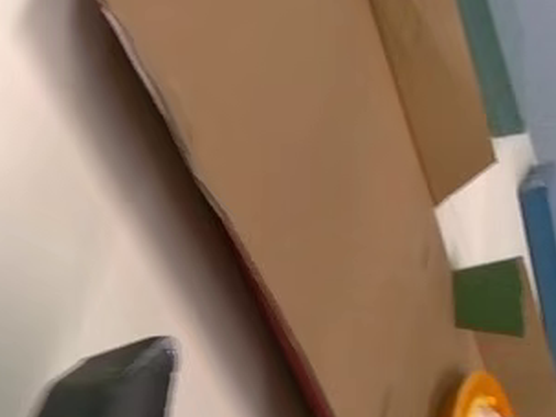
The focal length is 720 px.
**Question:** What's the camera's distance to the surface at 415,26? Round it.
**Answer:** Around 32 cm

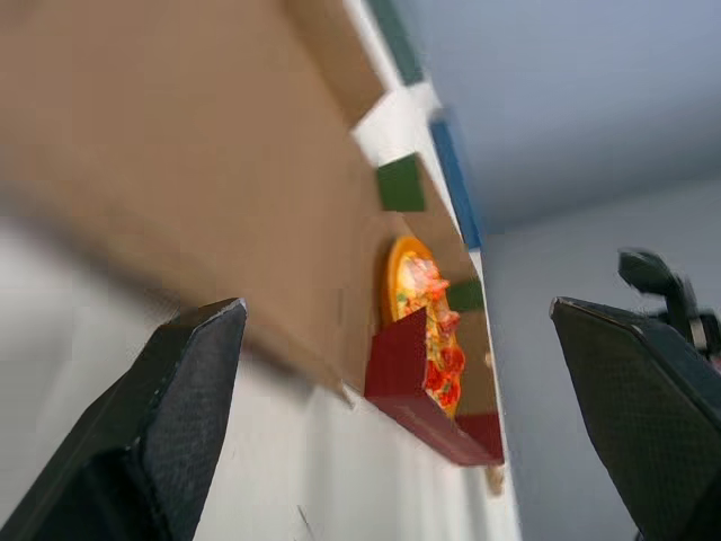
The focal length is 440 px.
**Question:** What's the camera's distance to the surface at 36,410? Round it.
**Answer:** Around 10 cm

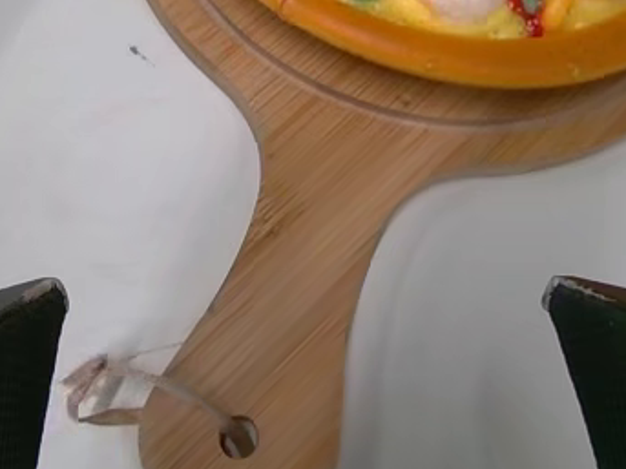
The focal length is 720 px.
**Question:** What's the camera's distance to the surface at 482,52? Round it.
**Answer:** Around 17 cm

